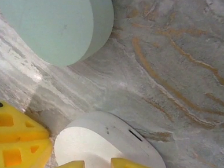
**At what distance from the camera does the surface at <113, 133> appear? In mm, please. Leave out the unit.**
104

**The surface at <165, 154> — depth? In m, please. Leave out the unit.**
0.118

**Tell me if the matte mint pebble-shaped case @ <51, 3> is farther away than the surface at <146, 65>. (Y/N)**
N.

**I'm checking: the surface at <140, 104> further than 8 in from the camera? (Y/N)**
N.

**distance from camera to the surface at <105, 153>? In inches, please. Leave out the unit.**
4.0

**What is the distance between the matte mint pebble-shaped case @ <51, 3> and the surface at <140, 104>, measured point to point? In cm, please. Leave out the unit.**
6.3

